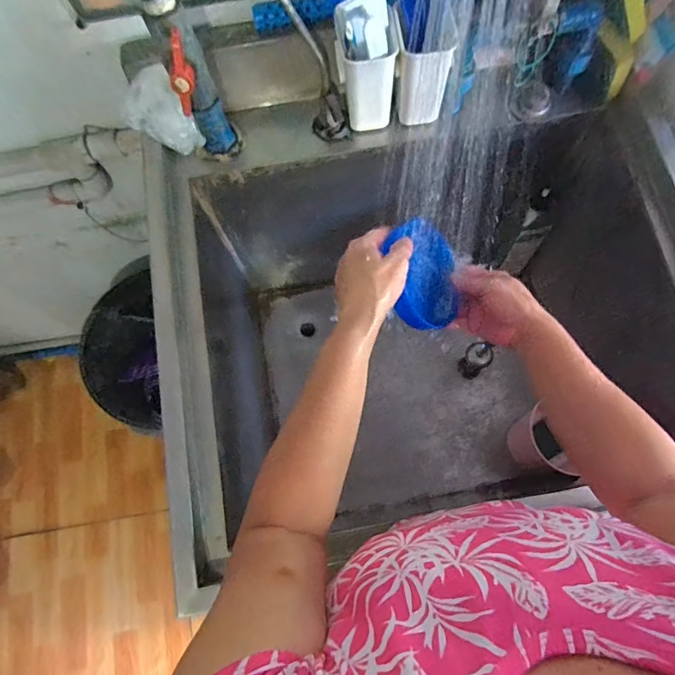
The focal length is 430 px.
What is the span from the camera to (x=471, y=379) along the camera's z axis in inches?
35.09

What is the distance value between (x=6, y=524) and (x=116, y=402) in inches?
29.49

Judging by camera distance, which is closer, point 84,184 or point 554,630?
point 554,630

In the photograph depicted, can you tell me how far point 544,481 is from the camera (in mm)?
776

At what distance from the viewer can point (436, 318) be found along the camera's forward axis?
500 mm

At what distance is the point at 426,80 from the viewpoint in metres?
0.597

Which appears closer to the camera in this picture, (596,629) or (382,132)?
(596,629)

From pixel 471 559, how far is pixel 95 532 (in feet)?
4.485

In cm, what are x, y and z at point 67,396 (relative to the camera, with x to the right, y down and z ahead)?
(-90.8, 21.2, 147.7)

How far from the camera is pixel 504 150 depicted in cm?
67.3

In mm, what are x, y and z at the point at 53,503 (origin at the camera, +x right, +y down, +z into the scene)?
(-857, 511, 1282)

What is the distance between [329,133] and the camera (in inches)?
25.57

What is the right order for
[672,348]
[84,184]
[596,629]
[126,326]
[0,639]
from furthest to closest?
[0,639], [126,326], [84,184], [672,348], [596,629]

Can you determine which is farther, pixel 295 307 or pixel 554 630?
pixel 295 307

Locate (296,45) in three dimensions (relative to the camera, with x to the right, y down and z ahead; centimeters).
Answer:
(-5.0, -37.5, 61.4)

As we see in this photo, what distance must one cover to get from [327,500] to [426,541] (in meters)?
0.100

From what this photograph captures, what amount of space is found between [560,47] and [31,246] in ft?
3.520

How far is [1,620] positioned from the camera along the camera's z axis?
115.1 cm

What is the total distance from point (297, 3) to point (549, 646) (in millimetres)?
730

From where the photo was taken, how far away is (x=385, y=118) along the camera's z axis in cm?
62.5

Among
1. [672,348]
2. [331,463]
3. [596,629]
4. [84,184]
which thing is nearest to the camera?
[596,629]

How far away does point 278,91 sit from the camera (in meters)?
0.656

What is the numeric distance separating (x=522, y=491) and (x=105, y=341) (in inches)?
36.46
